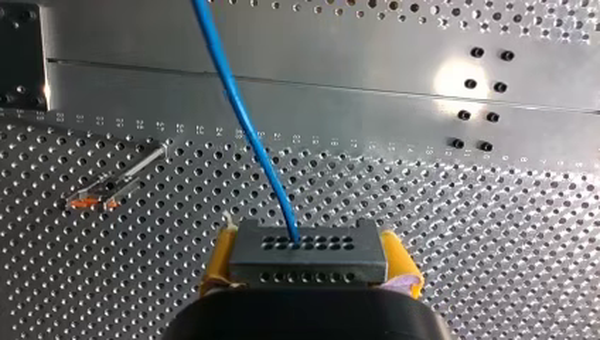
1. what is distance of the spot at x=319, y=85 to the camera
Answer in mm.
425
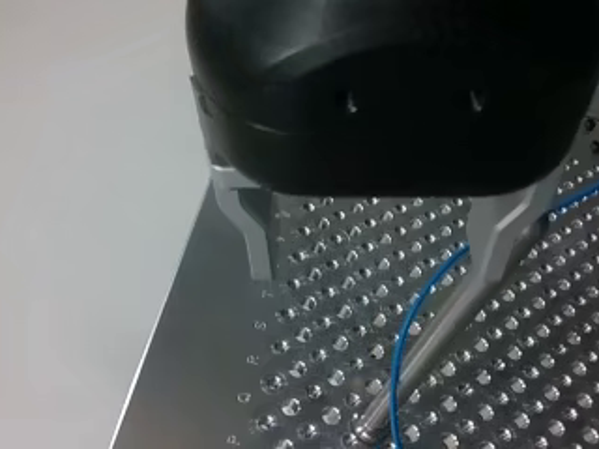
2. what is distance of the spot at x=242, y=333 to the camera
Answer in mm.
291
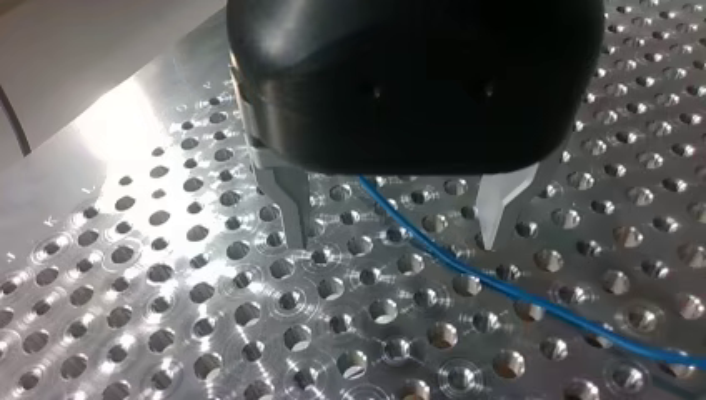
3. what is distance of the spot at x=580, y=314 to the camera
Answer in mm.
153
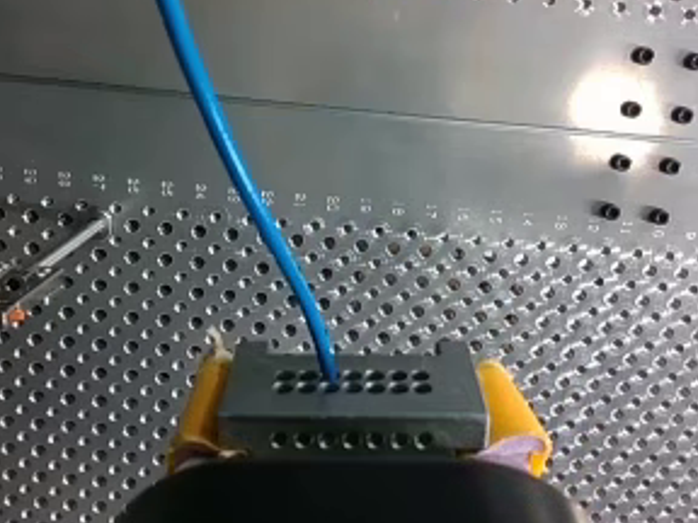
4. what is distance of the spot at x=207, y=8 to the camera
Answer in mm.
409
